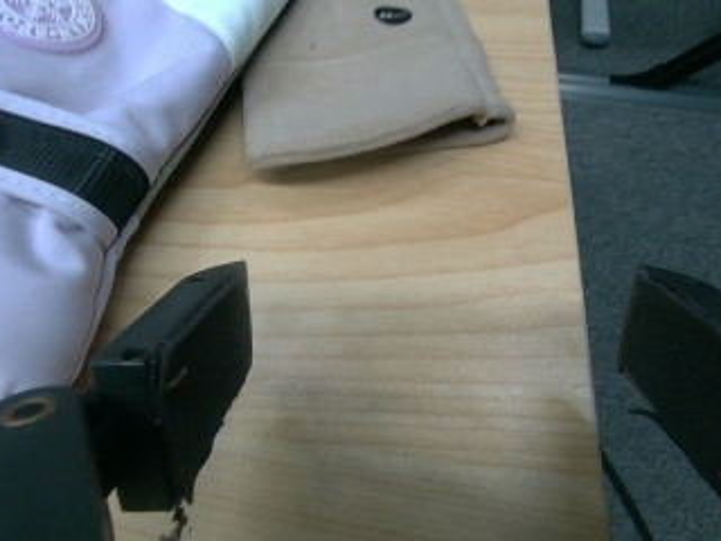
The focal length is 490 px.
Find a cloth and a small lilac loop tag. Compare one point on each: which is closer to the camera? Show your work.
Cloth: pixel (368, 80), depth: about 16.1 cm
Small lilac loop tag: pixel (50, 25), depth: about 13.2 cm
Depths: 13.2 < 16.1
Closer: small lilac loop tag
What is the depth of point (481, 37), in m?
0.194
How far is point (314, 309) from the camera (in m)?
0.125
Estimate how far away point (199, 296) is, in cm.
7.9
